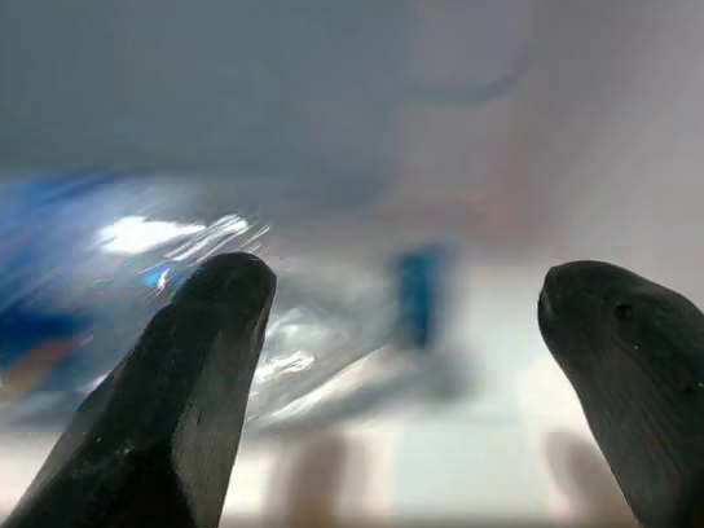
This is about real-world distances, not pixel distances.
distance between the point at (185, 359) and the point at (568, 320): 6.1 cm
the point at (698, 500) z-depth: 6.4 cm
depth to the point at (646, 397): 7.0 cm
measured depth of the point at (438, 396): 14.7 cm
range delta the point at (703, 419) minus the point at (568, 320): -2.7 cm
